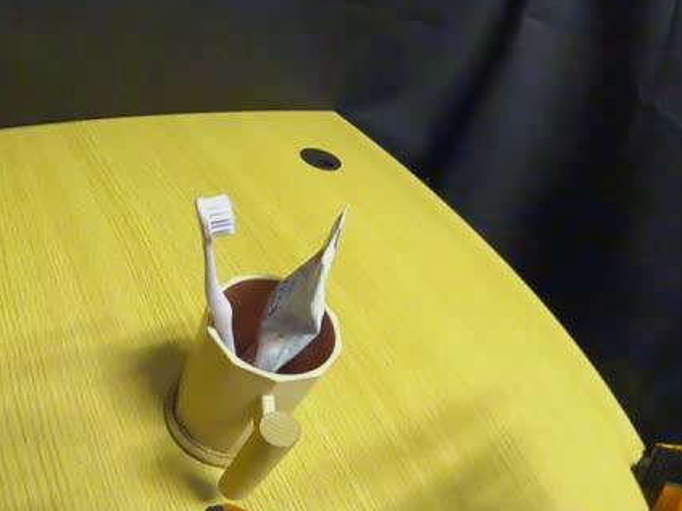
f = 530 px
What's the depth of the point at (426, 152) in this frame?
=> About 93.9 centimetres.
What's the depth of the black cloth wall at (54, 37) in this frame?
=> About 42.5 centimetres.
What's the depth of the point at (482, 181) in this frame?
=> About 93.5 centimetres.
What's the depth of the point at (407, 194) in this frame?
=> About 68.5 centimetres.
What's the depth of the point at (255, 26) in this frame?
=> About 55.3 centimetres.
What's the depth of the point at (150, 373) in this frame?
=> About 33.2 centimetres.
